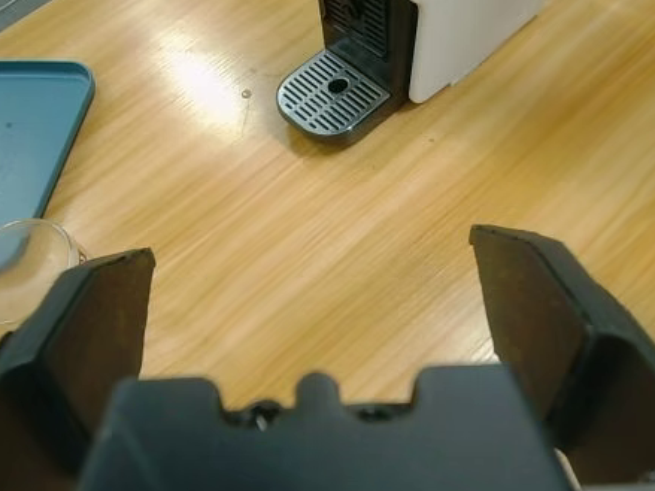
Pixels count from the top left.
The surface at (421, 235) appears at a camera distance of 35.3 centimeters.
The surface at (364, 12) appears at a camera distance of 34.4 centimeters.
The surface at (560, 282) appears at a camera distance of 8.9 centimeters.
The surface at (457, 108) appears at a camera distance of 40.9 centimeters.
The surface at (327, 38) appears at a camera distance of 40.4 centimeters.
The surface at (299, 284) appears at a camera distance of 34.0 centimeters.
